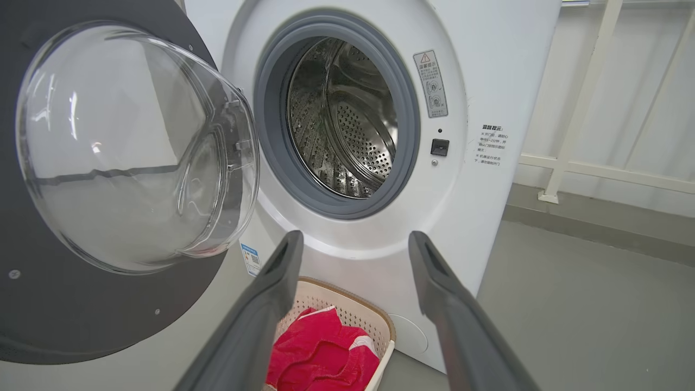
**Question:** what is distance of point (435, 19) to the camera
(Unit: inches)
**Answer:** ~11.3 inches

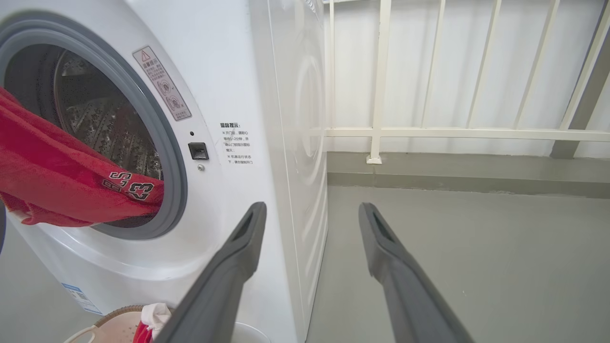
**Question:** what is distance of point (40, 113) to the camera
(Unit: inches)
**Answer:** ~14.1 inches

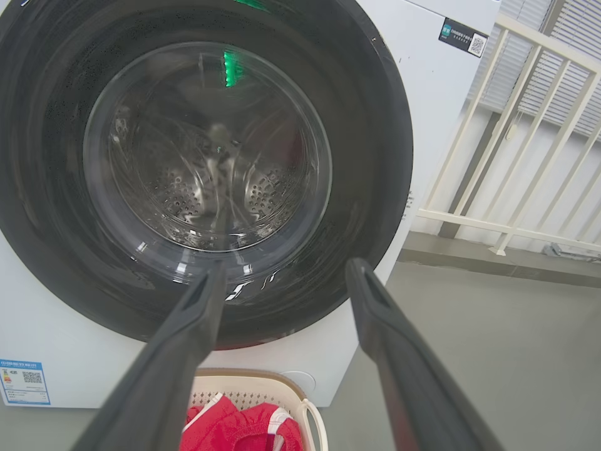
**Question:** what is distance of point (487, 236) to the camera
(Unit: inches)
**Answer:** ~64.3 inches

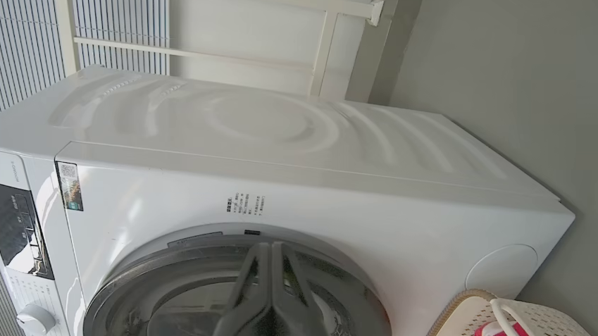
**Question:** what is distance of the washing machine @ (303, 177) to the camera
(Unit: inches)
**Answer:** ~17.0 inches

